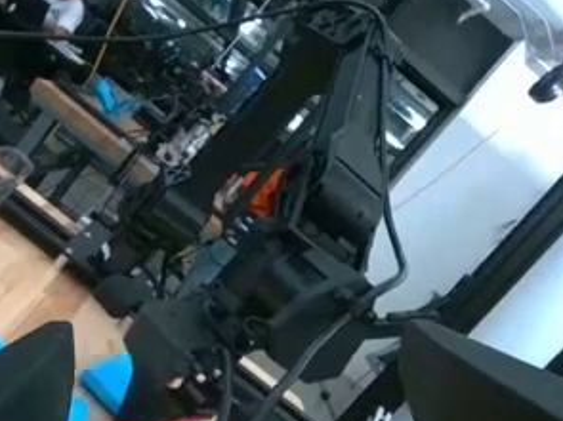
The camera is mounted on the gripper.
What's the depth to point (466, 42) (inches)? Approx. 188.2 in.
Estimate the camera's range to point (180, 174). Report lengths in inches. Approx. 27.8 in.
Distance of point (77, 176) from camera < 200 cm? No.
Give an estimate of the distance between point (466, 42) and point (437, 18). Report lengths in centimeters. Approx. 27.3 cm.
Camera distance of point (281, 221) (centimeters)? Approx. 43.7 cm.
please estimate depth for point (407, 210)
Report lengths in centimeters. Approx. 463.8 cm.
